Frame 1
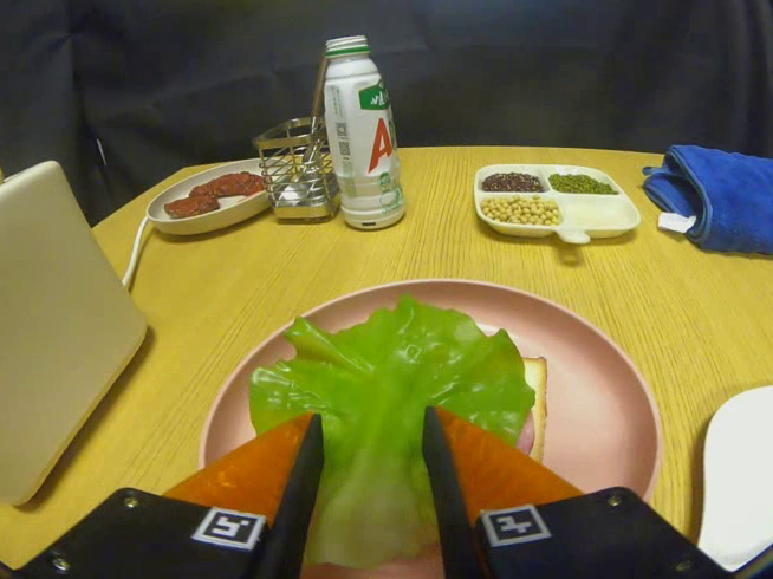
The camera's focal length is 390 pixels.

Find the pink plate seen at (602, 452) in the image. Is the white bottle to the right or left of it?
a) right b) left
b) left

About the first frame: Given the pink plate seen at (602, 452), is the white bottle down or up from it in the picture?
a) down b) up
b) up

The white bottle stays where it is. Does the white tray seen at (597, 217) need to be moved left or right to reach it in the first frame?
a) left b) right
a) left

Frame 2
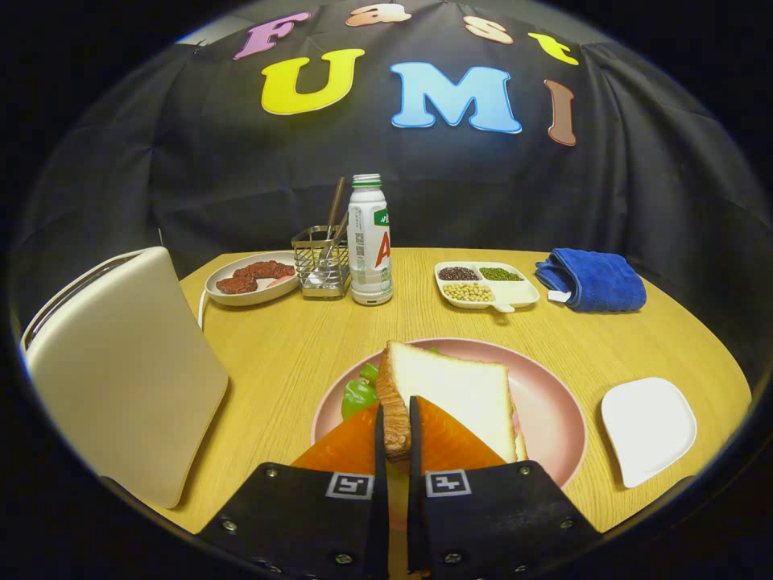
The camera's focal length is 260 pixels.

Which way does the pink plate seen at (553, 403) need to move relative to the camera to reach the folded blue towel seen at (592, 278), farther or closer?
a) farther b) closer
a) farther

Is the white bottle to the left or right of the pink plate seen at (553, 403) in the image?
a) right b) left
b) left

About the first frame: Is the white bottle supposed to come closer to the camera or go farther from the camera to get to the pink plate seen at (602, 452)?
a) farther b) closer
b) closer

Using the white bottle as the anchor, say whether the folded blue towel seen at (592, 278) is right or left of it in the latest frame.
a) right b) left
a) right

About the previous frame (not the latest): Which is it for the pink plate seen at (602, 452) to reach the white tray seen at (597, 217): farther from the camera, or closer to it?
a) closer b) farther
b) farther

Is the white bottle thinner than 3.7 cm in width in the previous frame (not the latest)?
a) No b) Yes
a) No

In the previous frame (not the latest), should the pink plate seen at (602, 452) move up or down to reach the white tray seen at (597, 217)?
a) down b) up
b) up

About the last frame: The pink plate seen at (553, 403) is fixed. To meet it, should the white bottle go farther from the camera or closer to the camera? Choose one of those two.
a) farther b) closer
b) closer

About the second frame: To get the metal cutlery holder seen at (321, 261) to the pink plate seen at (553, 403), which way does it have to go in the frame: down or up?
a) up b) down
b) down

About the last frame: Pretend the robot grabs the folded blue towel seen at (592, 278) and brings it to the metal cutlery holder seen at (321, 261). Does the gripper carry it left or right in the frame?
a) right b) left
b) left

